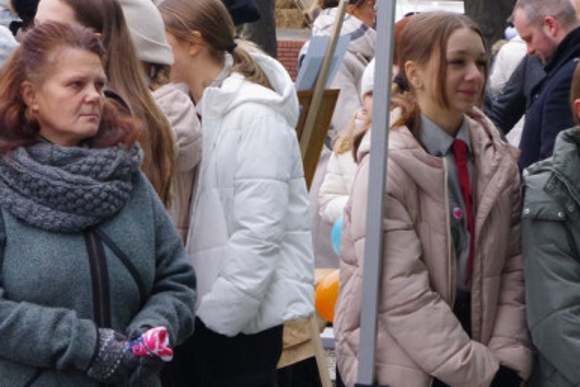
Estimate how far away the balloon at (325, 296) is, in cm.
640.6
